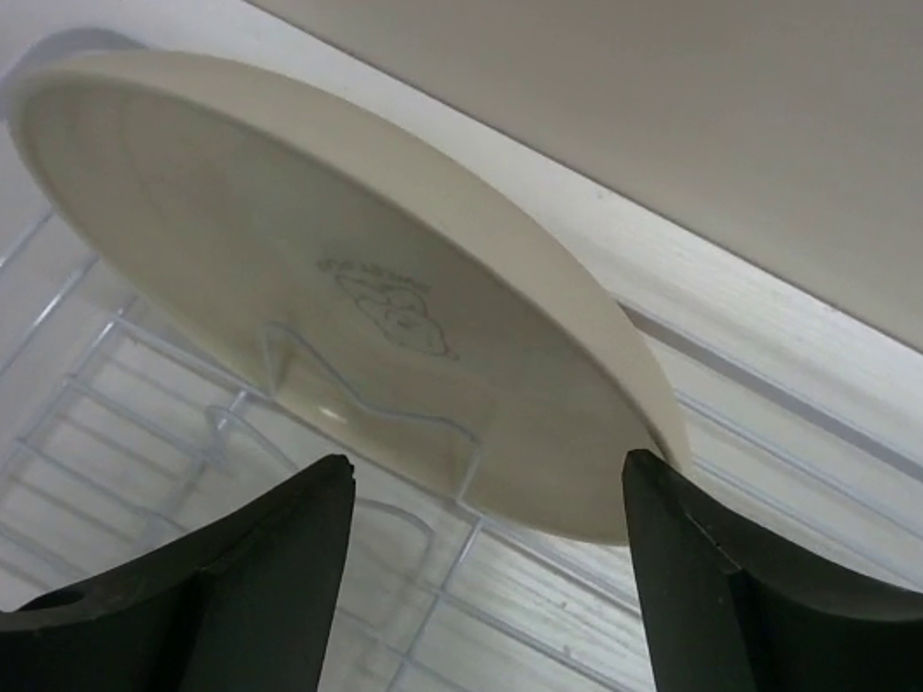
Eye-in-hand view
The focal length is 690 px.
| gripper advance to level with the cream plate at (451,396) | 5.6 cm |
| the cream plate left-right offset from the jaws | left by 1.4 cm |
